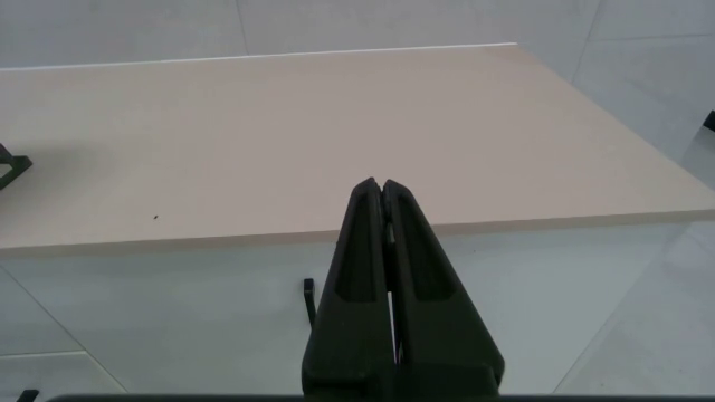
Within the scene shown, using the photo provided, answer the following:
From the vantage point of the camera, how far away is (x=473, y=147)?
0.48 metres

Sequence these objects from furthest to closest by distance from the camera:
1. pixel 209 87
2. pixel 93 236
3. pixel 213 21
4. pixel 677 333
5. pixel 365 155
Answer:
pixel 677 333
pixel 213 21
pixel 209 87
pixel 365 155
pixel 93 236

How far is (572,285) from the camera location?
0.47 meters

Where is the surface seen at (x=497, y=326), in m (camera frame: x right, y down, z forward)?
(0.205, 0.181, 0.527)

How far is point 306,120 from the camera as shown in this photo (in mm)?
548

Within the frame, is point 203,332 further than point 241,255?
Yes

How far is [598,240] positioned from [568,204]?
0.202ft

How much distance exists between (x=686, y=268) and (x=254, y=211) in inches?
56.25

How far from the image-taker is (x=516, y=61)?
723 mm

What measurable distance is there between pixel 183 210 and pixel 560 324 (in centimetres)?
53.4

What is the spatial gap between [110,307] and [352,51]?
62.9 centimetres

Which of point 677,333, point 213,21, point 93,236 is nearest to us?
point 93,236

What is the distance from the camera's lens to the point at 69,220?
1.298 ft

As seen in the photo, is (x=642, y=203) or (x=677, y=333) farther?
(x=677, y=333)

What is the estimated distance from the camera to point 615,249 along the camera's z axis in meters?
0.42

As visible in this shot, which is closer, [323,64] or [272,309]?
[272,309]

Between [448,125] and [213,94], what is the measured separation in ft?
1.30

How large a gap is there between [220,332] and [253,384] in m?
0.16

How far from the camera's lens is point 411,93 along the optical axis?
61.4 cm

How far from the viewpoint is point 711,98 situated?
1066 mm

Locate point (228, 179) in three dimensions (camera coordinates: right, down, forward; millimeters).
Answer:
(-154, -28, 443)

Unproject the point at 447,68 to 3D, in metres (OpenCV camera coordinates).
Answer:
(0.175, -0.255, 0.695)

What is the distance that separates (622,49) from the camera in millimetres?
943
